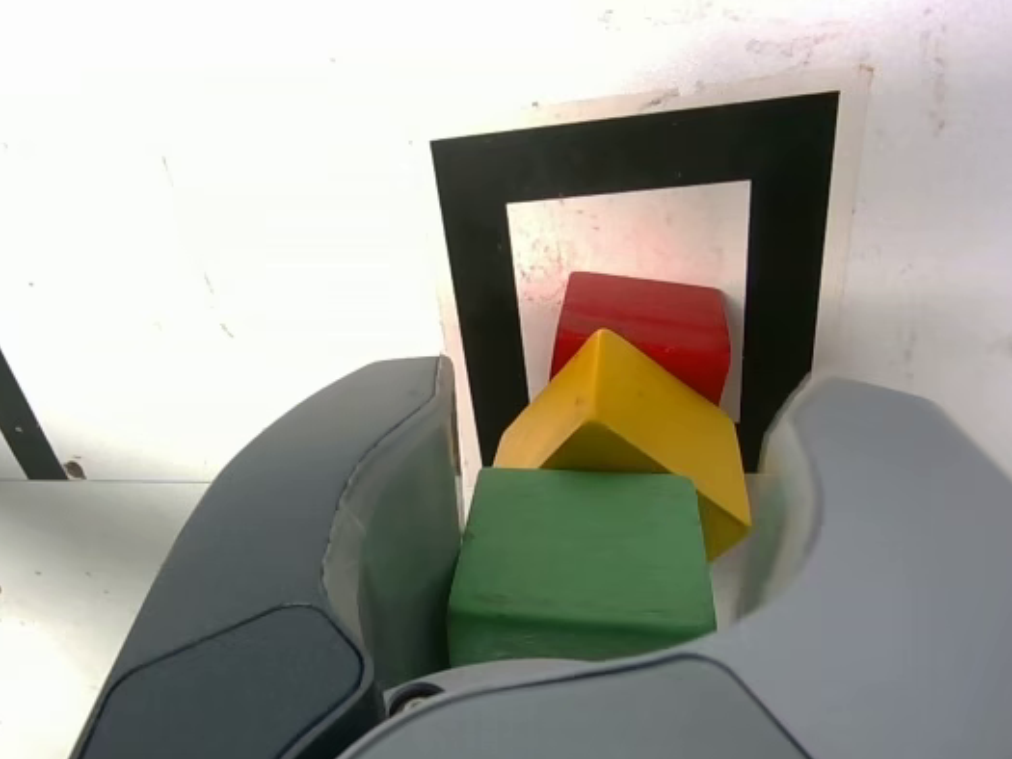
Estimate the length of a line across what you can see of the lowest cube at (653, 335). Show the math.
Real span ~ 4.0 cm
Edges: (560, 320), (731, 348)
Apparent span = sqrt((731 - 560)**2 + (348 - 320)**2) = 173 px
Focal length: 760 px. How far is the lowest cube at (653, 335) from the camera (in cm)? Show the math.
Depth = focal length * real span / apparent span = 760 * 4.0 / 173 = 17.6 cm
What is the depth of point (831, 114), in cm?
17.4
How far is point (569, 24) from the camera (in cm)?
17.6
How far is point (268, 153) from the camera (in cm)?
20.8
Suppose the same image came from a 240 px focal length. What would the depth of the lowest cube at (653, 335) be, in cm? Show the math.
Depth = focal length * real span / apparent span = 240 * 4.0 / 173 = 5.5 cm
